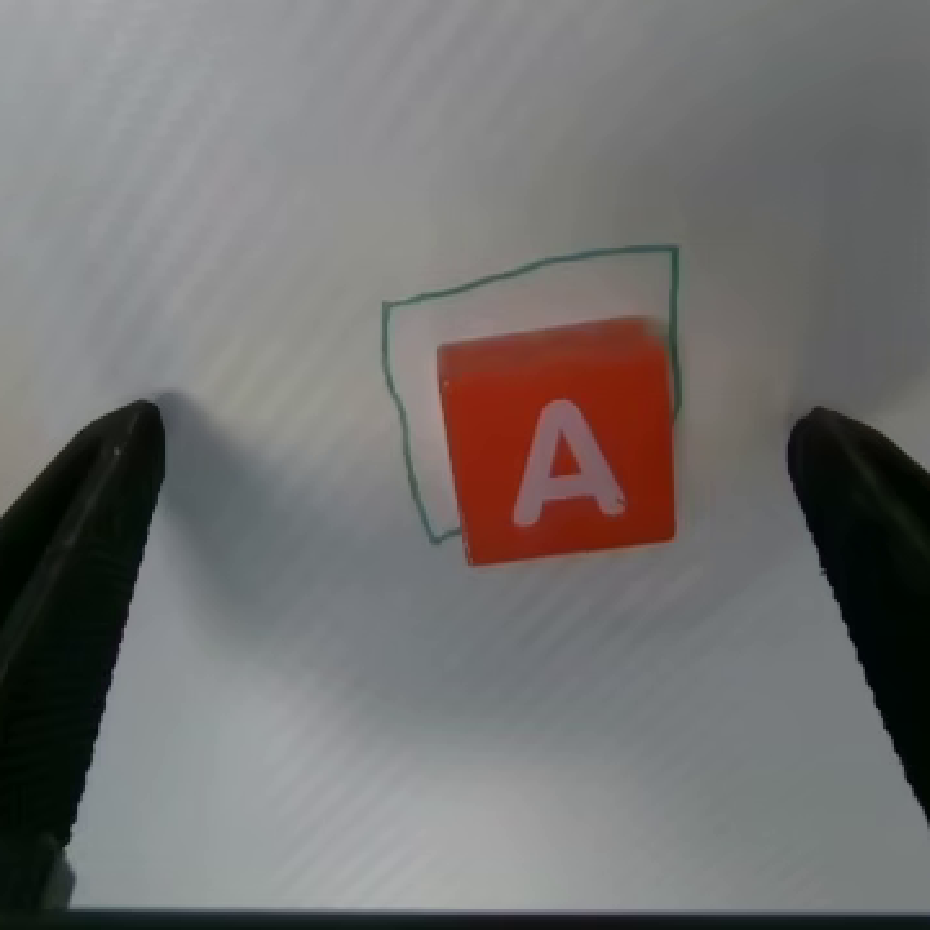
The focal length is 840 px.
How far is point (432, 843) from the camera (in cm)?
15.9
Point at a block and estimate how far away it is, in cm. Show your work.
Pixel: (564, 443)
Endpoints: (547, 328), (577, 548)
Apparent span = sqrt((577 - 547)^2 + (548 - 328)^2) = 222 px
Real span ≈ 3.1 cm
Depth = focal length * real span / apparent span = 840 * 3.1 / 222 = 11.7 cm
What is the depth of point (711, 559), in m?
0.134
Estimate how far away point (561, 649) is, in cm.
14.2
